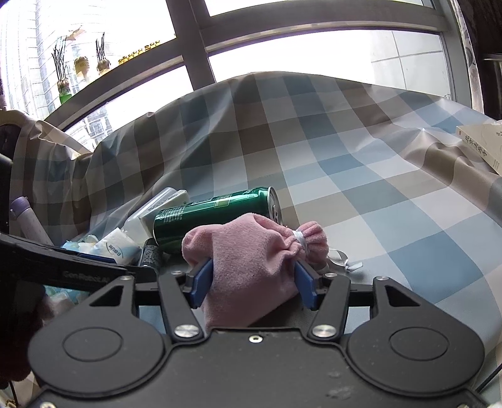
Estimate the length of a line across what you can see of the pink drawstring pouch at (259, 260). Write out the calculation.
Actual size ≈ 5.8 cm
Edges: (244, 214), (275, 308)
Apparent size = sqrt((275 - 244)^2 + (308 - 214)^2) = 99 px
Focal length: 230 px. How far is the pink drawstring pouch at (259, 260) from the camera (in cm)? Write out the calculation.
Distance from the camera = focal length * actual size / apparent size = 230 * 5.8 / 99 = 13.5 cm
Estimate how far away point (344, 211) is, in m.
0.236
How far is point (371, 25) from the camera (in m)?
0.616
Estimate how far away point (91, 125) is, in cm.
70.9
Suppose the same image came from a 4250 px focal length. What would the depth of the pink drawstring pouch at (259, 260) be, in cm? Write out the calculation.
Distance from the camera = focal length * actual size / apparent size = 4250 * 5.8 / 99 = 249.0 cm
